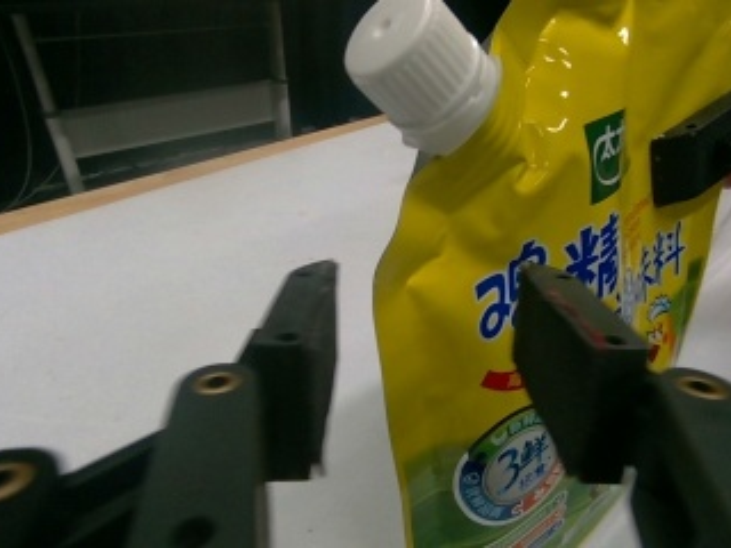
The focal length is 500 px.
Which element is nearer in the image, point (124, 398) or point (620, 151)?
point (620, 151)

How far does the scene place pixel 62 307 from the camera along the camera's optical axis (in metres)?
0.314

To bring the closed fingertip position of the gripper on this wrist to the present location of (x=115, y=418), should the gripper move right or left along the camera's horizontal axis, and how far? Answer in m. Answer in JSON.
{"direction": "left", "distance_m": 0.137}

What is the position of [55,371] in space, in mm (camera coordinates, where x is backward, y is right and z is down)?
(-270, -168, 53)

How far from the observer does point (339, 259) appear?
0.363 metres

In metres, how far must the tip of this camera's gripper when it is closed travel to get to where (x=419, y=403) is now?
0.029

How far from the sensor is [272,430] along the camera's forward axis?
8.0 cm

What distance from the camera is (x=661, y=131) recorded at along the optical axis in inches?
6.14

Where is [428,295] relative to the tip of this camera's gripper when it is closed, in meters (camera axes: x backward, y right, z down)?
(-0.007, 0.002, -0.001)

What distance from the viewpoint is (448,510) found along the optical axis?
13.7 centimetres

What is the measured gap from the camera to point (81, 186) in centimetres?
155.0

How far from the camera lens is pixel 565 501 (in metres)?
0.159

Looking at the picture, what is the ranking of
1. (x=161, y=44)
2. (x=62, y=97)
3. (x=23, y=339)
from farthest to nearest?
(x=161, y=44) → (x=62, y=97) → (x=23, y=339)

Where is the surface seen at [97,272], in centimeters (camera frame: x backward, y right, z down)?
(-34.5, -18.5, -0.1)

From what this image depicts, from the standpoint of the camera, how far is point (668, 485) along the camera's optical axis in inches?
2.44

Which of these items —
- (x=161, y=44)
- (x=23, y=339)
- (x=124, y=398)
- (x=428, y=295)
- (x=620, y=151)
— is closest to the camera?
(x=428, y=295)

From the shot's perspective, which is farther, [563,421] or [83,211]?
[83,211]

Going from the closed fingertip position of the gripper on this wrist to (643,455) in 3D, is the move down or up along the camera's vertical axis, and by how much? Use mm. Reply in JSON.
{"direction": "down", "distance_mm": 19}

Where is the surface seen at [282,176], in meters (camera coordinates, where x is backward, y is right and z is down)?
(-0.480, -0.080, -0.094)

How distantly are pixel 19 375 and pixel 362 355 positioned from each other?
18.4cm

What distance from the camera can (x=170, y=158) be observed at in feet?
5.652

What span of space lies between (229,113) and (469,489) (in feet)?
5.937

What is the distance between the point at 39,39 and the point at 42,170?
1.243 ft

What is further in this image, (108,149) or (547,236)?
(108,149)

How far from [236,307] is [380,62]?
238 millimetres

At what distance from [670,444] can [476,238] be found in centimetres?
6.8

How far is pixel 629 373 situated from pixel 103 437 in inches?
9.50
